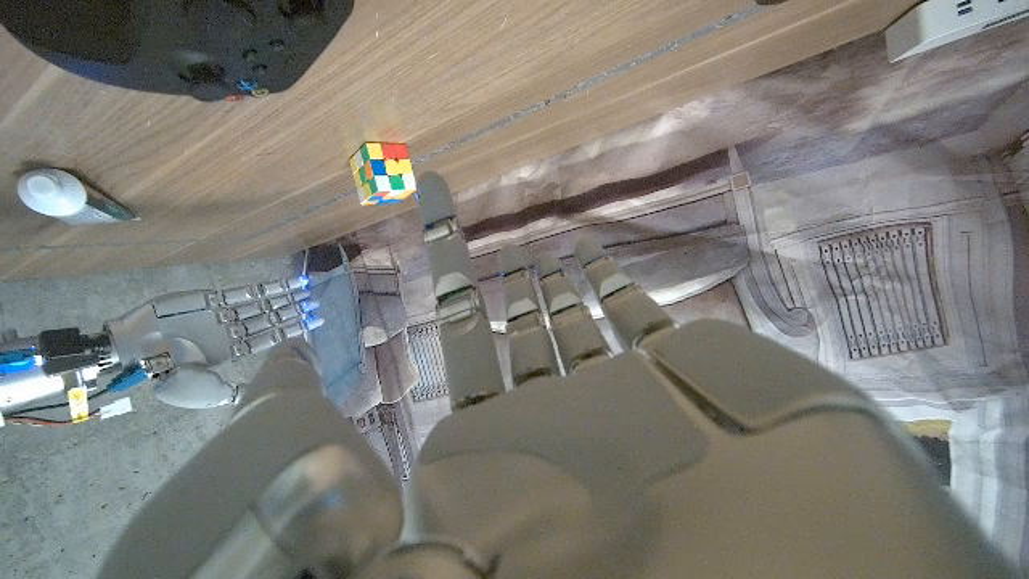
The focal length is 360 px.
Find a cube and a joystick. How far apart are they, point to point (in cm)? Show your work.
Cube: at (383, 171), depth ≈ 43.8 cm
Joystick: at (179, 39), depth ≈ 15.5 cm
Offset across the image ≈ 4.1 cm
Depth offset = 43.8 - 15.5 = 28.3 cm
Distance = √(offset across the image² + depth offset²) = √(4.1² + 28.3²) = 28.6 cm
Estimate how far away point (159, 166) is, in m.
0.356
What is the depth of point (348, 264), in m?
0.995
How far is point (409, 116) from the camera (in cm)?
38.9
